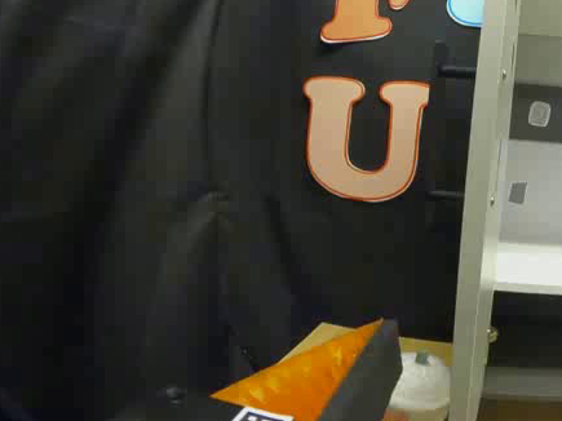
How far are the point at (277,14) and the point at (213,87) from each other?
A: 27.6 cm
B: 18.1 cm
A
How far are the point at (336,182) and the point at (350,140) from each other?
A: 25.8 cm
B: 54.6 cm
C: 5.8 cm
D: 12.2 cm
D
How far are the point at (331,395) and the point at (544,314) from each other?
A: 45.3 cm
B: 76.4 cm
B
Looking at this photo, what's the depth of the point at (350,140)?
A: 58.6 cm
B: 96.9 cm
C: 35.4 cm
B
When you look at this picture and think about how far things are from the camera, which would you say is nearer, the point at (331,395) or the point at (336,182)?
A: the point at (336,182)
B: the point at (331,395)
B
